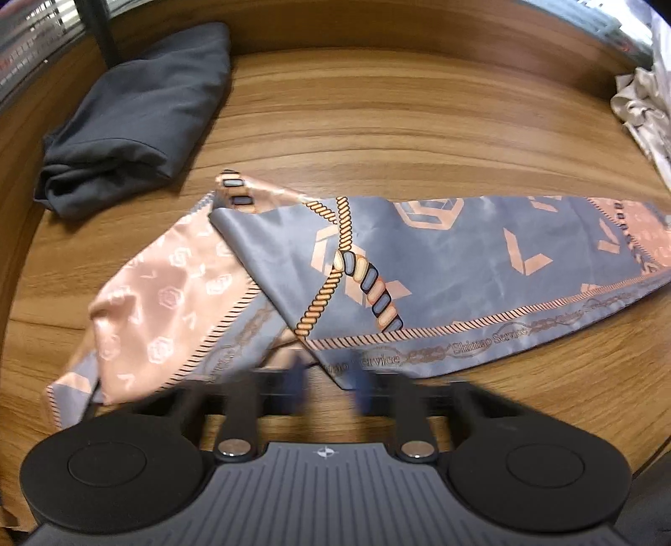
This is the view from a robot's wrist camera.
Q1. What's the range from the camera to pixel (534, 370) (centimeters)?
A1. Maybe 17.3 cm.

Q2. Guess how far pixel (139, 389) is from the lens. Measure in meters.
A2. 0.159 m or so.

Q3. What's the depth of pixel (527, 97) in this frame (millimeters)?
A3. 332 mm.

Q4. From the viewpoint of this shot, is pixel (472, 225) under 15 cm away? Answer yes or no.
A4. no

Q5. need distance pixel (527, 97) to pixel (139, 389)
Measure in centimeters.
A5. That's roughly 54.4 cm.

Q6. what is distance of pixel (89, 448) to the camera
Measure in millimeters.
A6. Pixel (89, 448) sits about 48 mm away.

